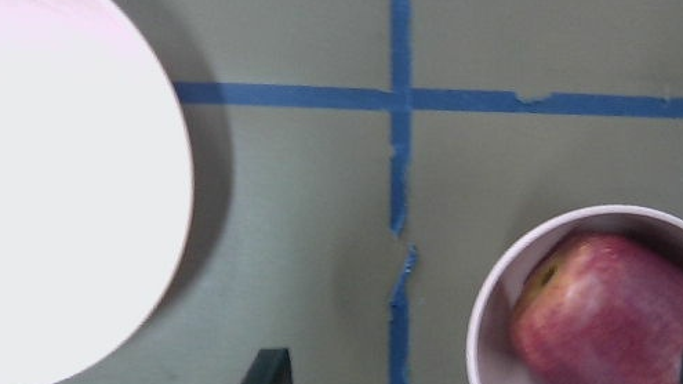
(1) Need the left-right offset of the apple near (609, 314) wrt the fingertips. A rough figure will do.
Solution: Looks like 6 cm to the right.
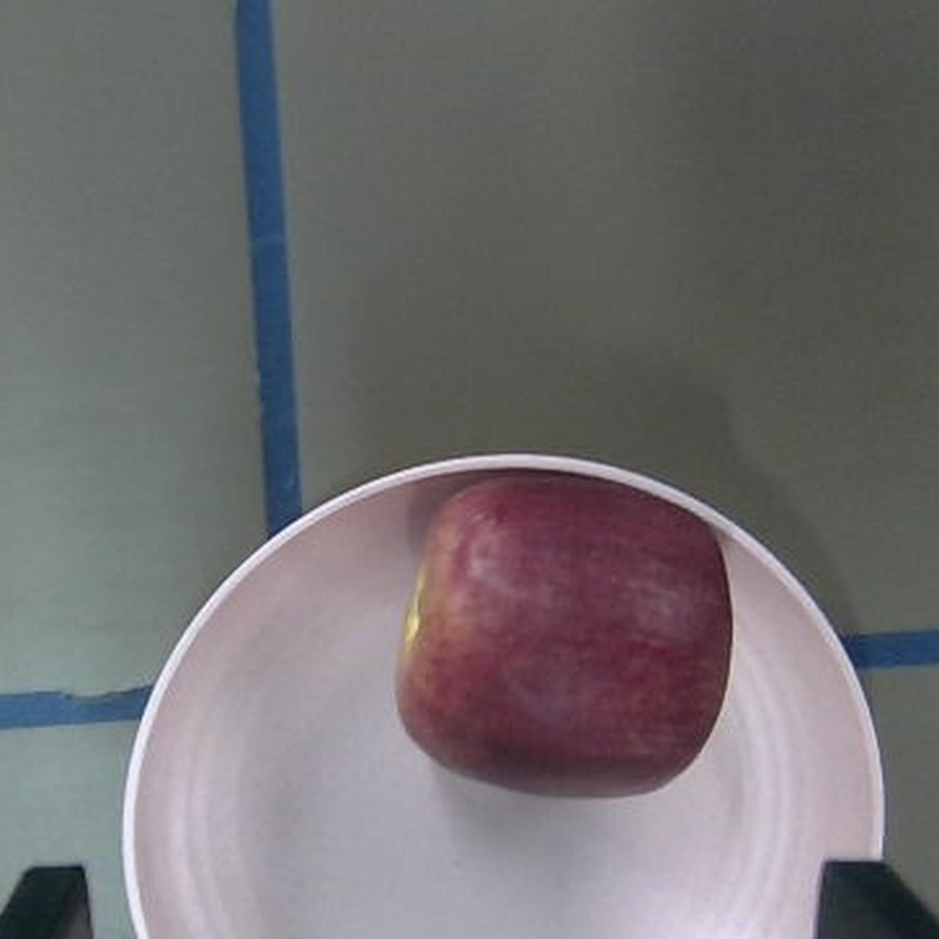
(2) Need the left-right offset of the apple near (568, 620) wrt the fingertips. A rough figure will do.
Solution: Looks like 3 cm to the right.
